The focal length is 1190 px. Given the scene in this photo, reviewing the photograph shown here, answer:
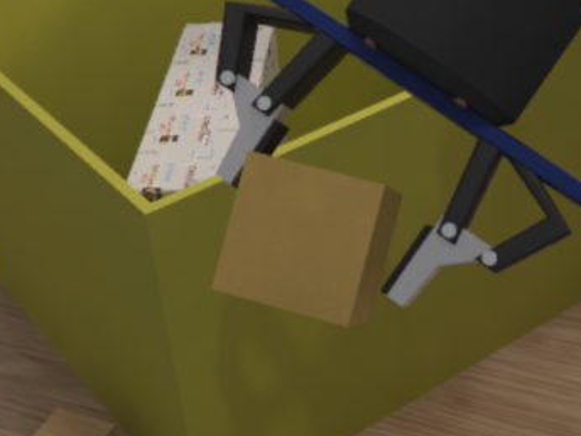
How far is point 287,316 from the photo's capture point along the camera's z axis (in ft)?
2.146

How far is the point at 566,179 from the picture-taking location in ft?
1.189

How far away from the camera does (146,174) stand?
671 mm

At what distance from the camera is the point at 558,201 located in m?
0.754

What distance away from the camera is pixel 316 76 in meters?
0.390

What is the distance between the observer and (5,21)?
31.60 inches

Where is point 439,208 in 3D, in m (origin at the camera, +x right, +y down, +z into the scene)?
(0.087, -0.005, 0.689)

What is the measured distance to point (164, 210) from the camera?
0.570m

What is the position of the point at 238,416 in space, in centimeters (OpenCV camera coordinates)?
(-2.9, 11.1, 66.7)

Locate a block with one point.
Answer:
(308, 240)

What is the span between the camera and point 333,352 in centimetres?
69.0
